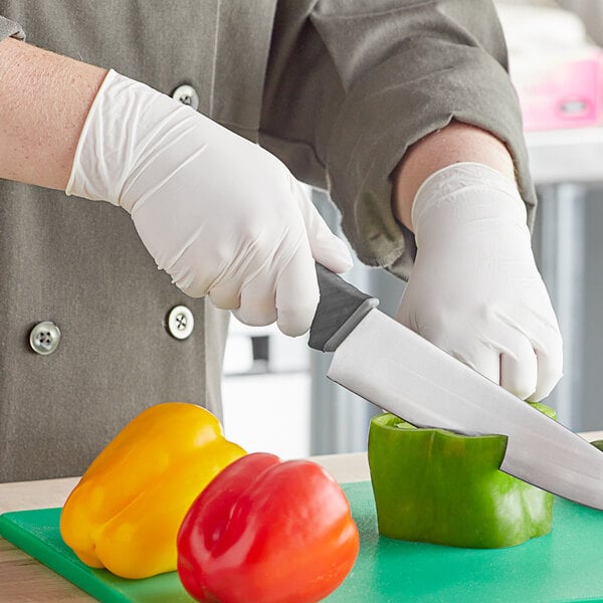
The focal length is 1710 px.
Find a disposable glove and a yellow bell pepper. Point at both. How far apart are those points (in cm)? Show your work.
Disposable glove: pixel (206, 205), depth ≈ 88.2 cm
Yellow bell pepper: pixel (145, 488), depth ≈ 81.9 cm
Gap in the image plane ≈ 14.2 cm
Depth gap = 88.2 − 81.9 = 6.3 cm
Total distance = √(gap in the image plane² + depth gap²) = √(14.2² + 6.3²) = 15.5 cm
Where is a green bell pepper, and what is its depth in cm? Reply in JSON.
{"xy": [450, 487], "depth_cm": 85.1}
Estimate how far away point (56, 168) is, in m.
0.896
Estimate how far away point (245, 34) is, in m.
1.071
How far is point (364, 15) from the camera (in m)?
1.093
